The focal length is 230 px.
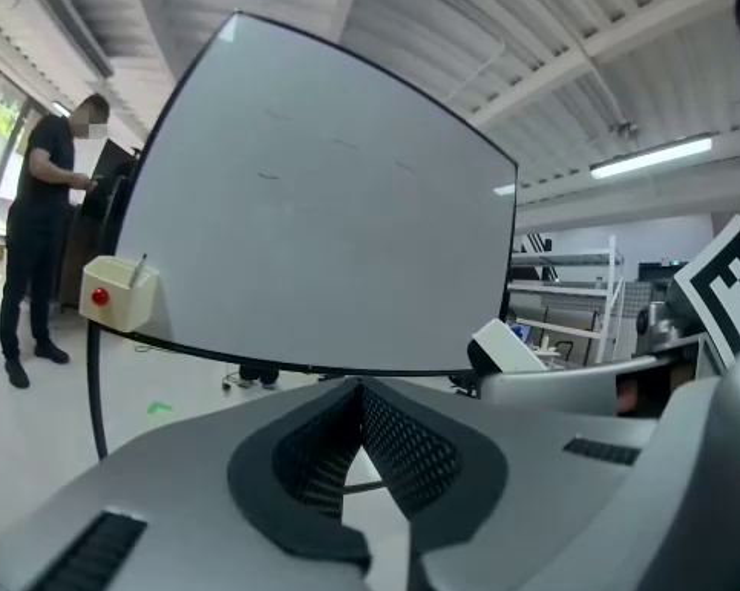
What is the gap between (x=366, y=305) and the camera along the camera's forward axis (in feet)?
1.95

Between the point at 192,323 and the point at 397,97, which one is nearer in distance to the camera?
the point at 192,323

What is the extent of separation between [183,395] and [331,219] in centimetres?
192.9

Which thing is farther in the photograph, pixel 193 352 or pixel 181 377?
pixel 181 377

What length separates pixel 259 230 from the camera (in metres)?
0.46

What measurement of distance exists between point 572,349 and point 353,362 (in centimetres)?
404.5

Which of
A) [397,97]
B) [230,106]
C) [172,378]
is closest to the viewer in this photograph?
[230,106]

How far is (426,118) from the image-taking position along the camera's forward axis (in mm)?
613

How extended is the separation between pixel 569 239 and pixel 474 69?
3.87m

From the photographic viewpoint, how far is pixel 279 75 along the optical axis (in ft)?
1.34

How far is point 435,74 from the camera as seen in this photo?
1.53 metres

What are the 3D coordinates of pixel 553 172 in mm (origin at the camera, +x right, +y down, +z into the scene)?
(2739, -1735, 2573)

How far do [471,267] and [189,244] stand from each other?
80.6cm

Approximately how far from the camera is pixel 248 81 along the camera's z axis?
0.38 metres

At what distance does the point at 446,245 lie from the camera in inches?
27.29

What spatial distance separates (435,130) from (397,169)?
24.0 cm

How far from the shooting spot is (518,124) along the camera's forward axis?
1891mm

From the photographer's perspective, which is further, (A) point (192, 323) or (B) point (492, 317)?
(B) point (492, 317)

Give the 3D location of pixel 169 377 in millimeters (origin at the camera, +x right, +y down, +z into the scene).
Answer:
(-1784, 793, 1670)

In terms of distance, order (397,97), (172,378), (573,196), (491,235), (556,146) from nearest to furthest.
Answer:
(397,97) < (491,235) < (172,378) < (556,146) < (573,196)

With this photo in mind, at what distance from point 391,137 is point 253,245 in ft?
1.59

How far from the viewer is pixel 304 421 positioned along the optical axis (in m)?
0.07

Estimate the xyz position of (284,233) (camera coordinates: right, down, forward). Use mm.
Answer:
(-192, -136, 483)
